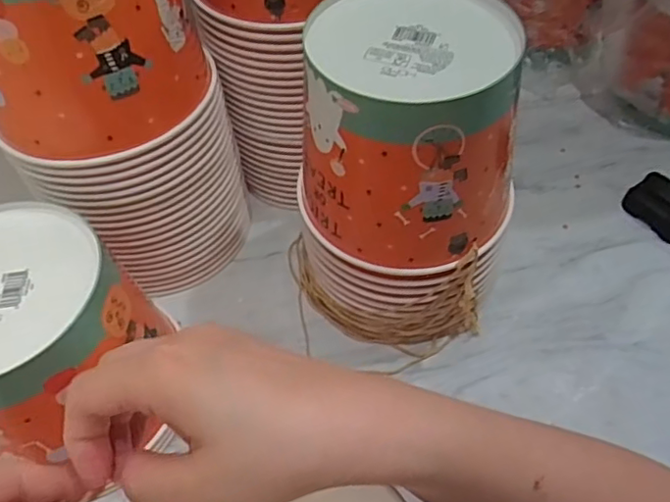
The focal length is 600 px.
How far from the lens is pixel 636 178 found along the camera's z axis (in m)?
0.567

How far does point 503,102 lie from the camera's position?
342 millimetres

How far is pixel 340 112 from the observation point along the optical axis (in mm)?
338

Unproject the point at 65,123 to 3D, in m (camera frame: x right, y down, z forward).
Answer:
(-0.170, -0.081, 0.384)

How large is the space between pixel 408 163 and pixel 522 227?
23.4cm

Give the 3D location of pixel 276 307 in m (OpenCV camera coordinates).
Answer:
(-0.049, 0.047, 0.510)

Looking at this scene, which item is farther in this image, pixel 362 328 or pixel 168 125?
pixel 362 328

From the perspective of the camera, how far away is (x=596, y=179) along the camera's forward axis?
1.883ft

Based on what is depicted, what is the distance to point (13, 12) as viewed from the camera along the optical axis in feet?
1.094

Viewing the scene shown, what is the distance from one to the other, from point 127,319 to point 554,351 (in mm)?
322

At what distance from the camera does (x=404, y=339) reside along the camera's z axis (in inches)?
18.93

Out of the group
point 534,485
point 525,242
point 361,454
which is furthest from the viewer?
point 525,242

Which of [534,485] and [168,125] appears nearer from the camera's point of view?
[534,485]

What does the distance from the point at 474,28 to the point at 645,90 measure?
0.326m

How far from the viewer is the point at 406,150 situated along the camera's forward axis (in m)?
0.337

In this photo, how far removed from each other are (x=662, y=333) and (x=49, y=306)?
1.440 ft

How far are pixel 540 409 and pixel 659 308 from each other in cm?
14.3

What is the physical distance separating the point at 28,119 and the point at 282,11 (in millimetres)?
182

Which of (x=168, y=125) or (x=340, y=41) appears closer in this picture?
(x=340, y=41)

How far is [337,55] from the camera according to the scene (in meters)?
0.353

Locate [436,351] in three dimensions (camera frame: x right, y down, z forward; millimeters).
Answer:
(81, 80, 481)

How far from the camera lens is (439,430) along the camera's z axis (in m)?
0.255

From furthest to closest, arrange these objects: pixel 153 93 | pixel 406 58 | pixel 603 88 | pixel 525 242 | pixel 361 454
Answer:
pixel 603 88, pixel 525 242, pixel 153 93, pixel 406 58, pixel 361 454
